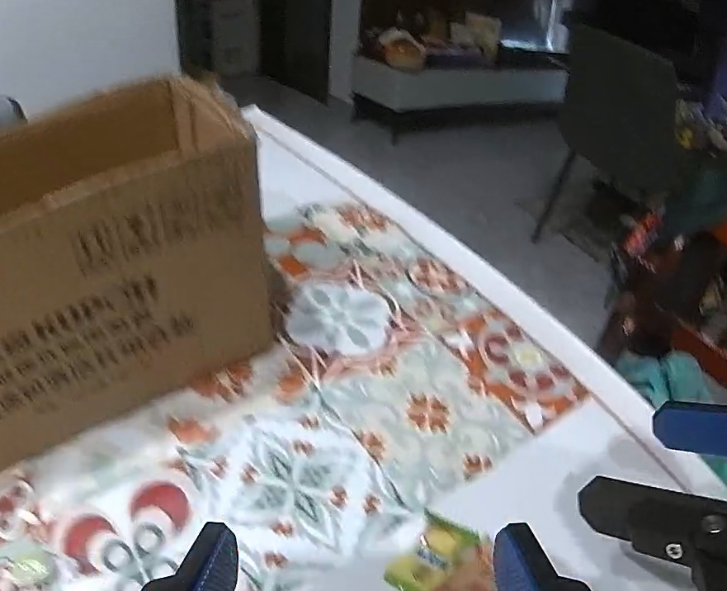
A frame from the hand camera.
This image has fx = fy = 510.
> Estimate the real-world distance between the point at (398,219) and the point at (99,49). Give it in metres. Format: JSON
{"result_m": 1.129}
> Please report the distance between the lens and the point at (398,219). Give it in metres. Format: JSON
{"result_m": 0.453}
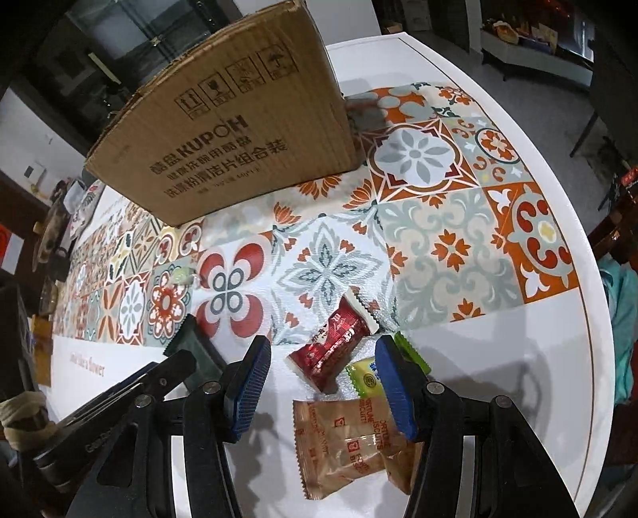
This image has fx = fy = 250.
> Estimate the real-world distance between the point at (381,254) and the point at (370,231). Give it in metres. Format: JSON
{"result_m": 0.021}
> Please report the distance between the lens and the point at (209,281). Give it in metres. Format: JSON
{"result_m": 0.215}
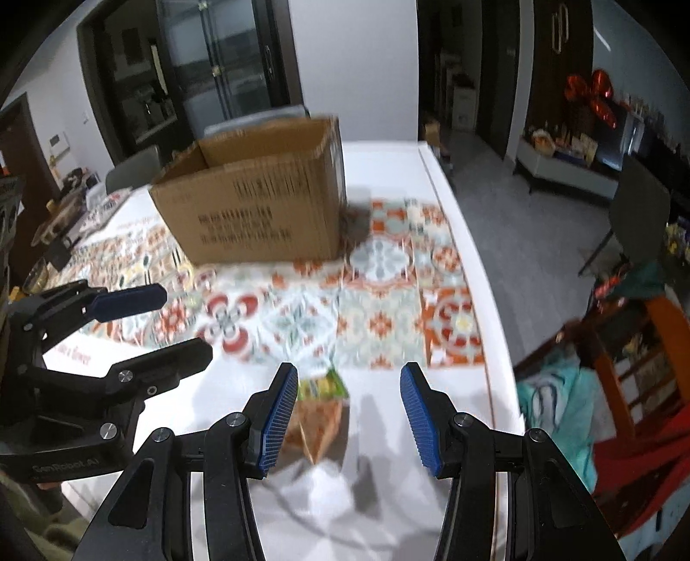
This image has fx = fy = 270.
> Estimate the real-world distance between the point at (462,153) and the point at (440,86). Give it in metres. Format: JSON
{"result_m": 1.344}
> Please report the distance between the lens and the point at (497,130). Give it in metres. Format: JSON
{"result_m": 2.157}
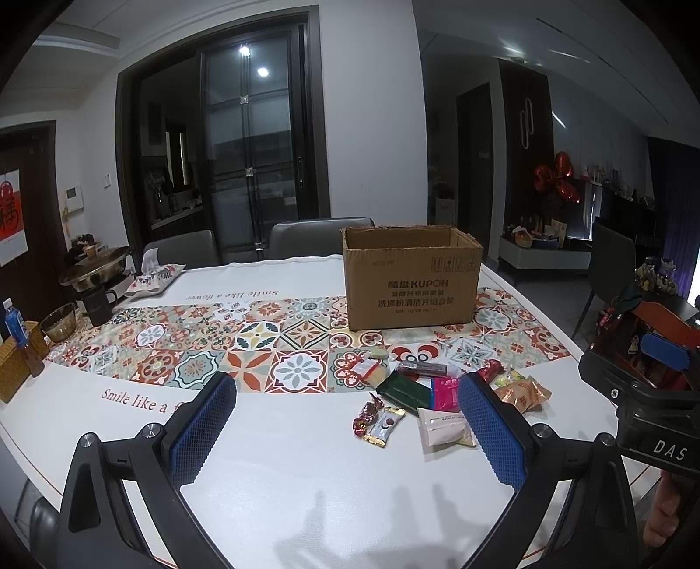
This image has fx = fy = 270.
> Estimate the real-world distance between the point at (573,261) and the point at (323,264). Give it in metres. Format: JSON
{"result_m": 2.763}
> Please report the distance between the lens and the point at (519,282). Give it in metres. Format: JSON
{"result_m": 2.244}
